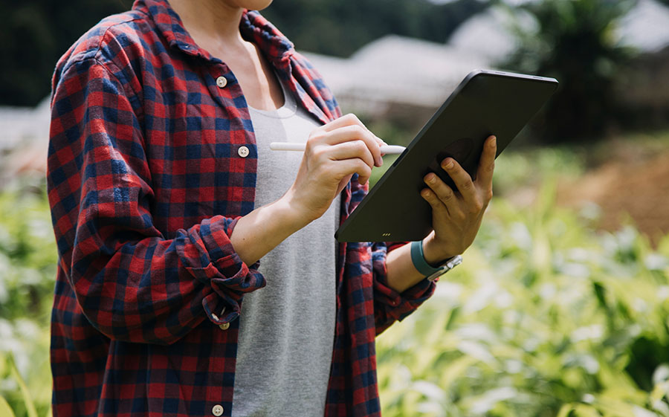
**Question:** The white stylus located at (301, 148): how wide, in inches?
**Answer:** About 0.3 inches.

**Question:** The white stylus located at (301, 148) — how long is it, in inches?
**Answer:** My estimate is 5.9 inches.

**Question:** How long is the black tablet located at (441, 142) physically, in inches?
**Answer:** It measures roughly 11.5 inches.

